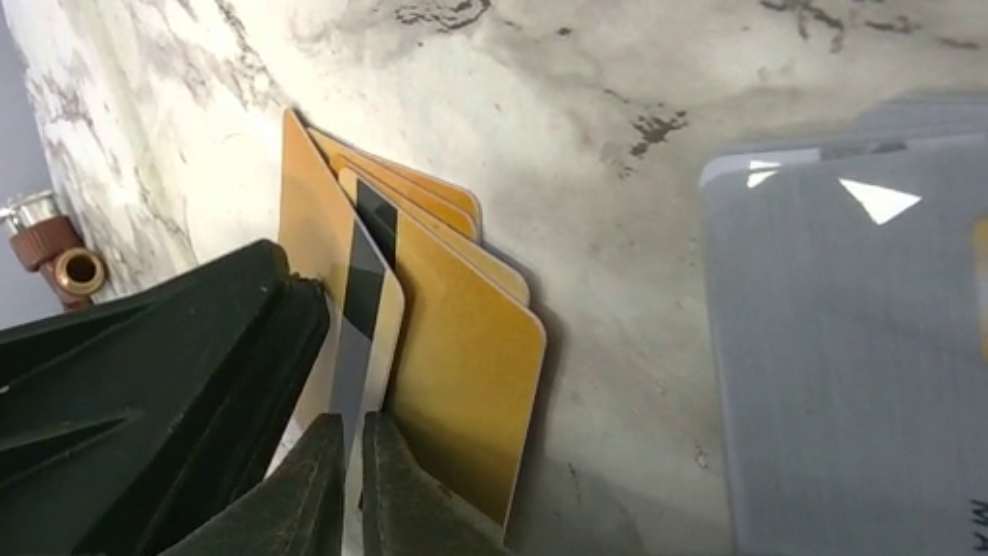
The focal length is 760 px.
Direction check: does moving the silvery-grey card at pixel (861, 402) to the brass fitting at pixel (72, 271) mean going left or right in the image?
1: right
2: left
2
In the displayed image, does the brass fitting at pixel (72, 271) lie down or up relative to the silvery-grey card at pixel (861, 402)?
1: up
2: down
1
